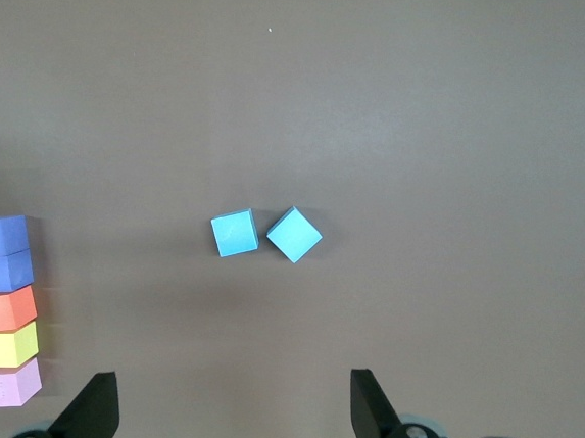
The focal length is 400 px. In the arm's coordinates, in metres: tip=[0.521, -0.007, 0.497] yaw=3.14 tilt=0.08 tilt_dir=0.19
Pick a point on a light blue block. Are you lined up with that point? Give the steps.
Light blue block: at (293, 234)
Going straight down, the gripper lands at: (274, 233)
Offset right in the picture ~ 0.029 m
Offset up in the picture ~ -0.001 m
Picture right, in the arm's axes = (cos(yaw), sin(yaw)) = (cos(3.14), sin(3.14)) = (-1.000, 0.002)
Picture up, in the arm's axes = (-sin(yaw), cos(yaw)) = (-0.002, -1.000)
Move = offset right * picture right + offset up * picture up = 0.029 * (-1.000, 0.002) + (-0.001) * (-0.002, -1.000) = (-0.029, 0.001) m
Goal = tip + move = (0.521, -0.007) + (-0.029, 0.001) = (0.492, -0.006) m
Length of the move = sqrt((-0.029)**2 + 0.001**2) = 0.029 m
Lined up (within 0.02 m)? 0.029 >= 0.02, so no
